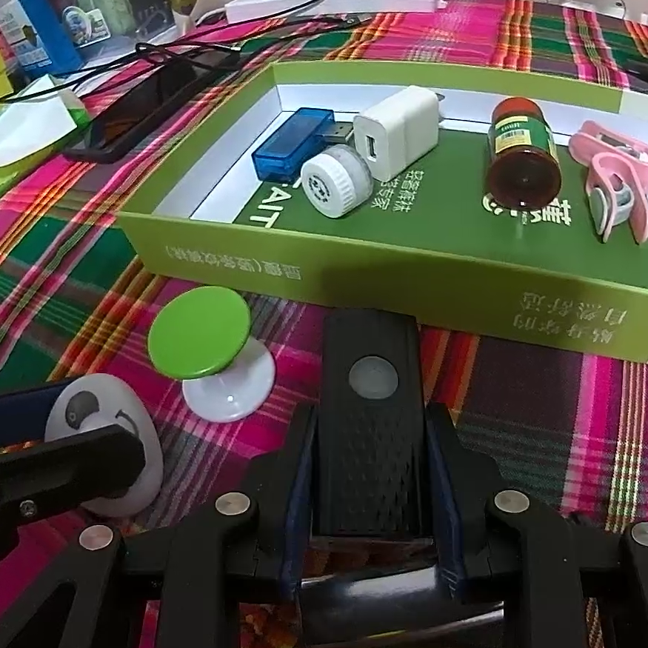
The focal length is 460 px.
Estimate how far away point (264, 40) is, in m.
0.387
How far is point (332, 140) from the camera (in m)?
0.227
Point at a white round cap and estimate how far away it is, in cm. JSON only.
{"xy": [335, 182], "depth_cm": 17.3}
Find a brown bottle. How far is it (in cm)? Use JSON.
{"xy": [521, 149], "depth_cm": 16.3}
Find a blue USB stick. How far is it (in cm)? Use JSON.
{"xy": [292, 144], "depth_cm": 21.0}
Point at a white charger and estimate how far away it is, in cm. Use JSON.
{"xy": [399, 134], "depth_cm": 19.0}
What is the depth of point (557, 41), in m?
0.338
